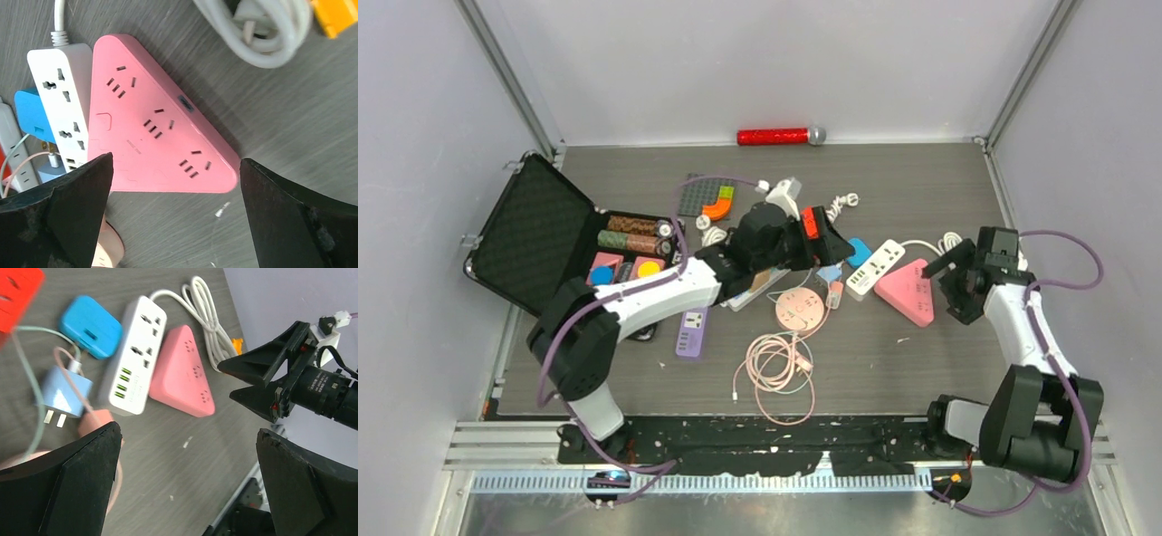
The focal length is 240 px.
Question: How far do I shift left or right to line up with the blue plug seen at x=66, y=392? [inches]
Answer: Left by 5.0 inches.

Question: Estimate depth: the blue plug seen at x=66, y=392. [inches]
Answer: Around 9.6 inches.

Question: Would the white power strip seen at x=135, y=357 remain out ahead of the end effector after it moves 2.6 inches forward?
Answer: Yes.

Question: Give the lateral move that would center the gripper on the white power strip seen at x=135, y=357. [inches]
Answer: Left by 2.8 inches.

